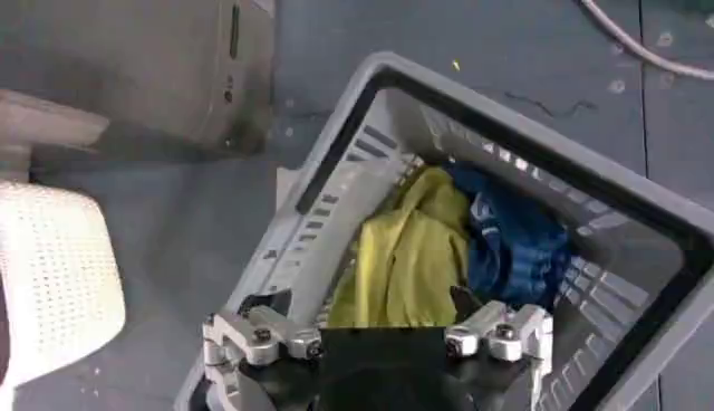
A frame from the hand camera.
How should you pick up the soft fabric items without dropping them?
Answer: Pinch a thick fold and lift slowly
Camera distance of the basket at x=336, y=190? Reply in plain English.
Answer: 14.1 inches from the camera.
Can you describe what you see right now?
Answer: My gripper is over a grey slotted plastic basket holding yellow-green and blue fabric, with a white perforated object and a grey machine-like body off to the left on a dark floor.
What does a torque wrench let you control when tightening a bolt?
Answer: How much turning force is applied
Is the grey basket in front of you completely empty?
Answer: No, there is fabric inside it.
